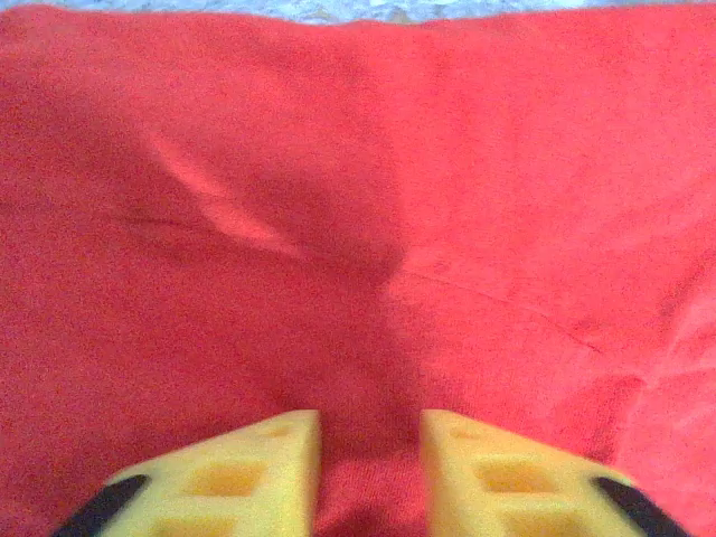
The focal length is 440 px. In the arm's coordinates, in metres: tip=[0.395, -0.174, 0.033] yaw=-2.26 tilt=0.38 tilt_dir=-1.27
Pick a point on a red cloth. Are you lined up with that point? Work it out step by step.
Red cloth: pixel (366, 223)
Going straight down, the gripper lands at: (362, 418)
Error right in the picture ≈ 0.002 m
Error up in the picture ≈ 0.045 m
Picture right, in the arm's axes = (cos(yaw), sin(yaw)) = (cos(-2.26), sin(-2.26)) = (-0.636, -0.772)
Picture up, in the arm's axes = (-sin(yaw), cos(yaw)) = (0.772, -0.636)
Move = error right × picture right + error up × picture up = 0.002 × (-0.636, -0.772) + 0.045 × (0.772, -0.636) = (0.033, -0.030) m
Goal = tip + move = (0.395, -0.174) + (0.033, -0.030) = (0.428, -0.204) m
Distance to move = √(0.033² + (-0.030)²) = 0.045 m
Lined up (within 0.02 m)? 0.045 ≥ 0.02, so no
